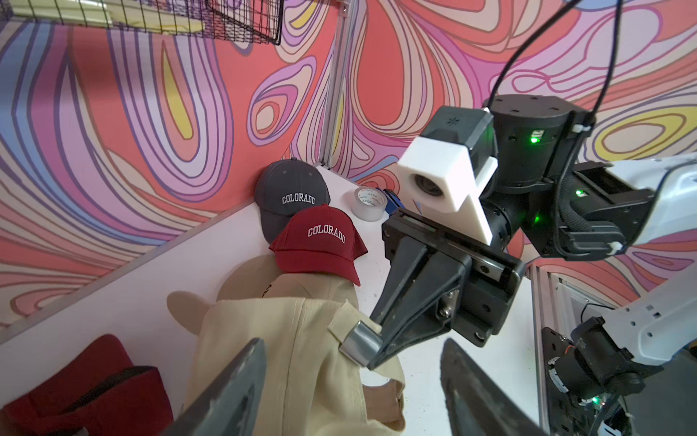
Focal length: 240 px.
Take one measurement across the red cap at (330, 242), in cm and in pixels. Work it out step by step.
True span ≈ 20.0 cm
Edges: (280, 234), (366, 249)
Span in the image = √((366 − 280)² + (249 − 234)²) = 87 px
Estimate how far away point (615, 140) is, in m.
0.501
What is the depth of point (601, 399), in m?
0.420
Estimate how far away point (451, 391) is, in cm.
8.3
